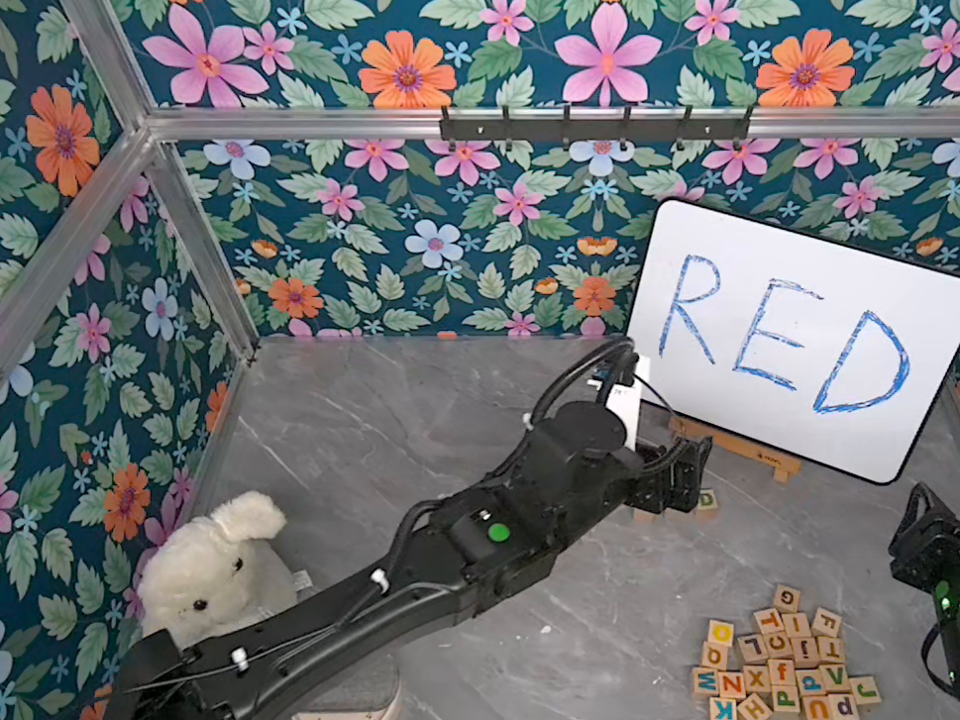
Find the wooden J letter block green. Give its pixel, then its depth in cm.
(865, 691), 83.9 cm
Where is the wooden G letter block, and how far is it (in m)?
(787, 599), 0.906 m
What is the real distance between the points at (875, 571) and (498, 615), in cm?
50.3
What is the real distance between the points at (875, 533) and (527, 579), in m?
0.644
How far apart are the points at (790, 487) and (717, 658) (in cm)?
29.6
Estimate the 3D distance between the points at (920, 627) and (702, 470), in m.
0.455
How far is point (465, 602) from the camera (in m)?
0.509
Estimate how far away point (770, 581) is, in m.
0.953
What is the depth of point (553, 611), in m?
0.929
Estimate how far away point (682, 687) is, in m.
0.868
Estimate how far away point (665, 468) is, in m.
0.624
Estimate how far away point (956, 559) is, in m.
0.600
